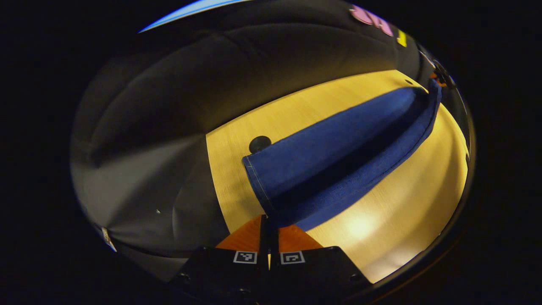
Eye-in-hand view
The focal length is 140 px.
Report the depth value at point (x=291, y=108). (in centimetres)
27.0
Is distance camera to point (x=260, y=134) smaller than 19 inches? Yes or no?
Yes
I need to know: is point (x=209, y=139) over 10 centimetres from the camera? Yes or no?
Yes
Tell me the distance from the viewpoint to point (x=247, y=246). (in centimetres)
7.2
